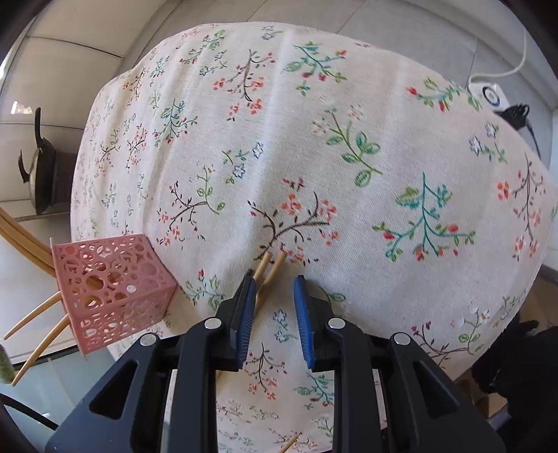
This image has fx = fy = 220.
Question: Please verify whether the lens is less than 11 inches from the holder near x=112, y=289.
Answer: Yes.

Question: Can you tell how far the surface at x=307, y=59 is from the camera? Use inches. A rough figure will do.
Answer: Approx. 4 inches.

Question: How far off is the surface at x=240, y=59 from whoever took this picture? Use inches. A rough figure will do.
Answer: Approx. 5 inches.

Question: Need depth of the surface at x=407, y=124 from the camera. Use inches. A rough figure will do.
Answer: Approx. 3 inches.

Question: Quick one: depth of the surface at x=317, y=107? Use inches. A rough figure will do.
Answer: Approx. 4 inches.

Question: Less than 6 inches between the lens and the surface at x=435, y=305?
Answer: Yes.

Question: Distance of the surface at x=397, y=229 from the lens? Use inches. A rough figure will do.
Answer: Approx. 4 inches.

